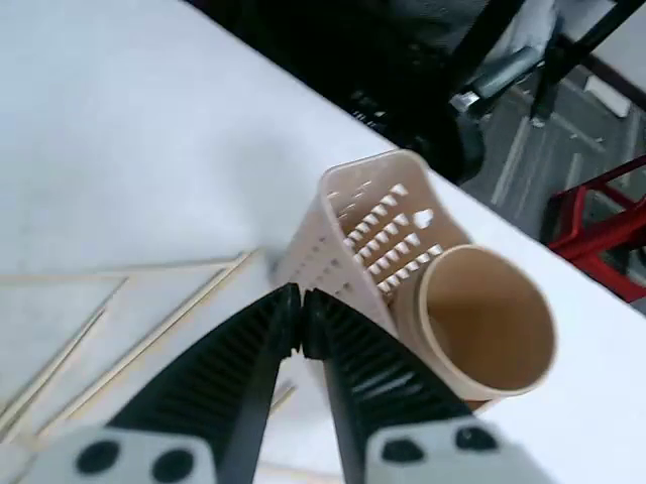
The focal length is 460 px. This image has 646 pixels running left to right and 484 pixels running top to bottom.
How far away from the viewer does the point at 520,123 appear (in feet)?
5.312

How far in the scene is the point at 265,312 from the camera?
12.3 cm

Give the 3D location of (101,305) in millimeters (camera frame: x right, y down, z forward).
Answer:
(-162, 51, 347)

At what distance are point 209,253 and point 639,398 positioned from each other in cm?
43.9

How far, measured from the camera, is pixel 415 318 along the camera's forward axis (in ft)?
0.788

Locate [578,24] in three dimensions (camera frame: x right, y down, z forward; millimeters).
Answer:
(978, -791, 1709)

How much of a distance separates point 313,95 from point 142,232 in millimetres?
232

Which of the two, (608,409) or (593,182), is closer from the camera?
(608,409)

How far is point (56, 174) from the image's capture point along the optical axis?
378 mm

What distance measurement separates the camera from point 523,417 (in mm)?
408

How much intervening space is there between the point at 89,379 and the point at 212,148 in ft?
0.724

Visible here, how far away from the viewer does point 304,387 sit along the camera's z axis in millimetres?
364

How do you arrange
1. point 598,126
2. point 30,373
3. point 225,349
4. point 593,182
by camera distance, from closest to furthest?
point 225,349, point 30,373, point 593,182, point 598,126

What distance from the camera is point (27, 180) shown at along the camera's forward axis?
0.369m

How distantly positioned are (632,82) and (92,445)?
2.307 metres

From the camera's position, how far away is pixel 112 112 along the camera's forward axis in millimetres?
419

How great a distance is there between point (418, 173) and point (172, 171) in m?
0.229

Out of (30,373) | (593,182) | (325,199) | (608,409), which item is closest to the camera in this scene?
(325,199)

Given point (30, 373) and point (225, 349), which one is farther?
point (30, 373)

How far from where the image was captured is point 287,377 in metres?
0.364

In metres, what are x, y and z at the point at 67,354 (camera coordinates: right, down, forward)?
(-0.177, 0.083, 0.327)

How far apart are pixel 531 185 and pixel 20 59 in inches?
57.52
